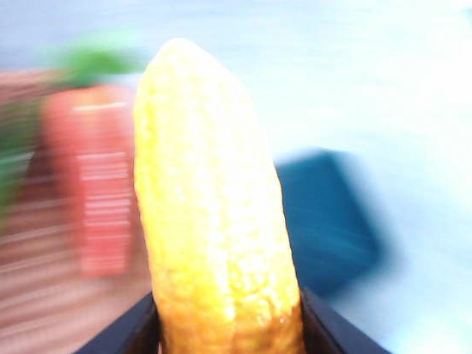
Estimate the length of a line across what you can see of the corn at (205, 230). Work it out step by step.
True size: about 3.9 cm
Opposite edges: (145, 240), (284, 218)
Apparent size = sqrt((284 - 145)^2 + (240 - 218)^2) = 141 px
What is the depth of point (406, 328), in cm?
42.7
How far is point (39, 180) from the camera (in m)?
0.311
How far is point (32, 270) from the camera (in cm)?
28.7
